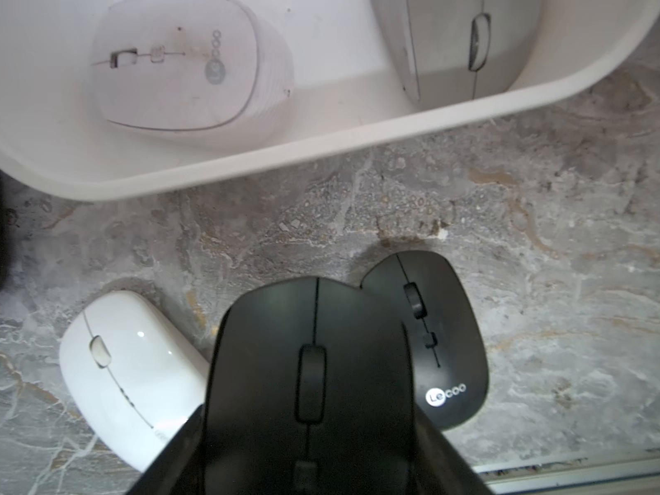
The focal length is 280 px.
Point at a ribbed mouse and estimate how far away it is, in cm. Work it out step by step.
Pixel: (180, 73)
Opposite edges: (90, 75), (293, 75)
Size in the image = 293 - 90 = 203 px
Real size ~ 9.6 cm
Distance from the camera = focal length * real size / size in the image = 280 * 9.6 / 203 = 13.2 cm
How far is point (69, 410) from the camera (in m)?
0.167
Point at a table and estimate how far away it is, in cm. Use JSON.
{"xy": [558, 258], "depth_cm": 16.4}
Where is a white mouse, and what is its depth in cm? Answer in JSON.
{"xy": [130, 364], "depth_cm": 14.1}
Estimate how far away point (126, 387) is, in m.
0.139
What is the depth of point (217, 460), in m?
0.070
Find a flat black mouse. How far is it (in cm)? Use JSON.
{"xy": [443, 343], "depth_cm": 14.1}
